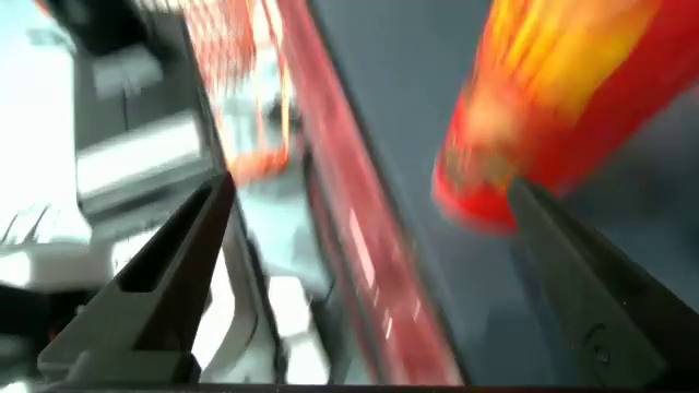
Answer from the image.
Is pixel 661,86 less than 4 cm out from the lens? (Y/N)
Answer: N
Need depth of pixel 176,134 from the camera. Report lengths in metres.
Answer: 0.377 m
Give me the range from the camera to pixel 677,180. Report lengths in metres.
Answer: 0.211 m
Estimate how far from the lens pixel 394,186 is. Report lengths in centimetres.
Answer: 22.3 cm
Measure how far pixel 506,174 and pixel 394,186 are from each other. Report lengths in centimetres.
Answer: 7.9 cm
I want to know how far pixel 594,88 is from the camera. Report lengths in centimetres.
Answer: 10.1 cm
